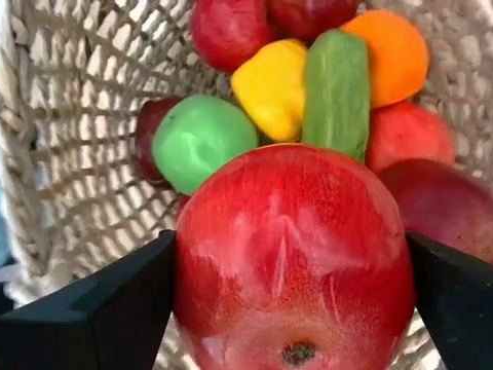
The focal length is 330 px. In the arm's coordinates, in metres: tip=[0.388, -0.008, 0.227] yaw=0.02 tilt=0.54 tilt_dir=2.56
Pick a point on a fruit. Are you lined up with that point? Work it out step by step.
Fruit: at (411, 134)
Going straight down, the gripper lands at: (295, 243)
Error right in the picture ≈ 0.027 m
Error up in the picture ≈ 0.046 m
Picture right, in the arm's axes = (cos(yaw), sin(yaw)) = (cos(0.02), sin(0.02)) = (1.000, 0.020)
Picture up, in the arm's axes = (-sin(yaw), cos(yaw)) = (-0.020, 1.000)
Move = error right × picture right + error up × picture up = 0.027 × (1.000, 0.020) + 0.046 × (-0.020, 1.000) = (0.026, 0.047) m
Goal = tip + move = (0.388, -0.008) + (0.026, 0.047) = (0.414, 0.039) m
Length of the move = √(0.026² + 0.047²) = 0.054 m
Lined up (within 0.02 m)? 0.054 ≥ 0.02, so no
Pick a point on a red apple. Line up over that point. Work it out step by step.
Red apple: at (294, 299)
Going straight down, the gripper lands at: (295, 243)
Error right in the picture ≈ 0.011 m
Error up in the picture ≈ -0.007 m
Picture right, in the arm's axes = (cos(yaw), sin(yaw)) = (cos(0.02), sin(0.02)) = (1.000, 0.020)
Picture up, in the arm's axes = (-sin(yaw), cos(yaw)) = (-0.020, 1.000)
Move = error right × picture right + error up × picture up = 0.011 × (1.000, 0.020) + (-0.007) × (-0.020, 1.000) = (0.011, -0.007) m
Goal = tip + move = (0.388, -0.008) + (0.011, -0.007) = (0.399, -0.015) m
Length of the move = √(0.011² + (-0.007)²) = 0.013 m
Lined up already (within 0.02 m)? 0.013 < 0.02, so yes
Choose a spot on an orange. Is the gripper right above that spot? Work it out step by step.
Orange: at (400, 60)
Going straight down, the gripper lands at: (295, 243)
Error right in the picture ≈ 0.019 m
Error up in the picture ≈ 0.098 m
Picture right, in the arm's axes = (cos(yaw), sin(yaw)) = (cos(0.02), sin(0.02)) = (1.000, 0.020)
Picture up, in the arm's axes = (-sin(yaw), cos(yaw)) = (-0.020, 1.000)
Move = error right × picture right + error up × picture up = 0.019 × (1.000, 0.020) + 0.098 × (-0.020, 1.000) = (0.017, 0.098) m
Goal = tip + move = (0.388, -0.008) + (0.017, 0.098) = (0.405, 0.090) m
Length of the move = √(0.017² + 0.098²) = 0.099 m
Lined up (within 0.02 m)? 0.099 ≥ 0.02, so no
